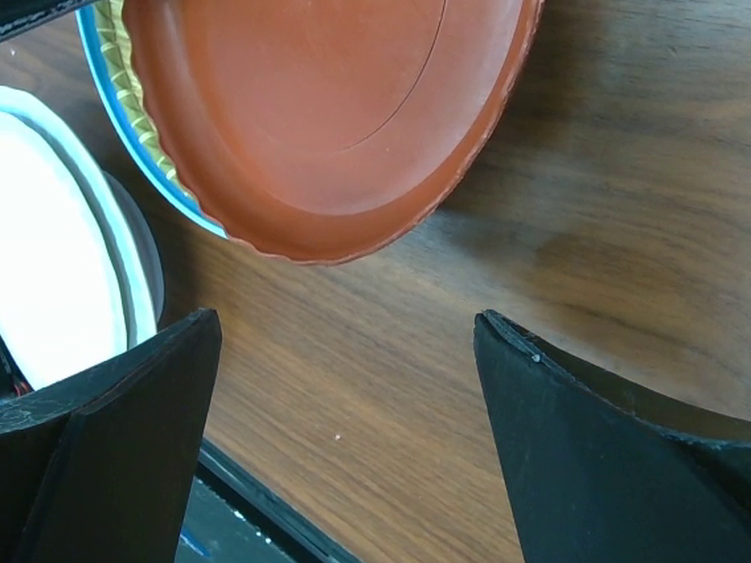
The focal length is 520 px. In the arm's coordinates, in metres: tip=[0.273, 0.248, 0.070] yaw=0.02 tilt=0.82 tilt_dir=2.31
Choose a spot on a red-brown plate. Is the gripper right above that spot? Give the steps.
Red-brown plate: at (314, 79)
Spot straight below the gripper: (437, 268)
Gap right in the image: about -0.038 m
Gap up in the image: about 0.068 m
Image right, in the arm's axes = (cos(yaw), sin(yaw)) = (cos(0.02), sin(0.02)) = (1.000, 0.020)
Image up, in the arm's axes = (-sin(yaw), cos(yaw)) = (-0.020, 1.000)
Move = gap right * image right + gap up * image up = -0.038 * (1.000, 0.020) + 0.068 * (-0.020, 1.000) = (-0.039, 0.067) m
New position = tip + move = (0.273, 0.248) + (-0.039, 0.067) = (0.234, 0.315) m
Distance to move = sqrt((-0.039)^2 + 0.067^2) = 0.078 m
Lined up (within 0.02 m)? 0.078 >= 0.02, so no
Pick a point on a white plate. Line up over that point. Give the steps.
White plate: at (36, 251)
Spot straight below the gripper: (437, 268)
Gap right in the image: about -0.244 m
Gap up in the image: about -0.024 m (measured in the arm's xy plane; from this camera angle, the point appears above the landing spot)
Image right, in the arm's axes = (cos(yaw), sin(yaw)) = (cos(0.02), sin(0.02)) = (1.000, 0.020)
Image up, in the arm's axes = (-sin(yaw), cos(yaw)) = (-0.020, 1.000)
Move = gap right * image right + gap up * image up = -0.244 * (1.000, 0.020) + (-0.024) * (-0.020, 1.000) = (-0.244, -0.029) m
New position = tip + move = (0.273, 0.248) + (-0.244, -0.029) = (0.029, 0.219) m
Distance to move = sqrt((-0.244)^2 + (-0.029)^2) = 0.246 m
Lined up to begin with (within 0.02 m)? 0.246 >= 0.02, so no
